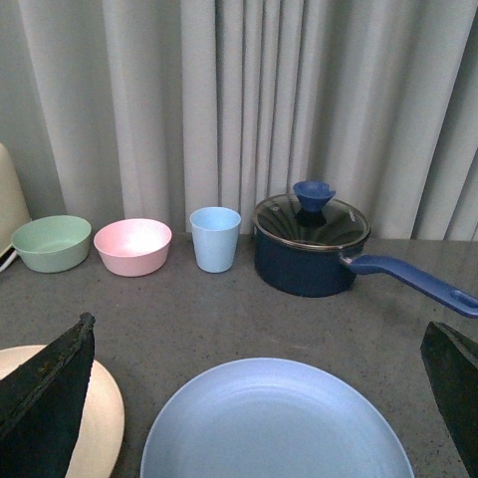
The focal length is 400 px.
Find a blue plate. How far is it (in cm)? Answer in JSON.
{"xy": [278, 423], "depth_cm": 38.1}
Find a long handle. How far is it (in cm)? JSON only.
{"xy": [421, 283], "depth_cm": 44.3}
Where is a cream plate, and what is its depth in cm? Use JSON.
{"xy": [103, 417], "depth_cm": 36.2}
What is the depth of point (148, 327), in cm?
50.0
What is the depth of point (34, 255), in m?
0.571
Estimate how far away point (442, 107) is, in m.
0.588
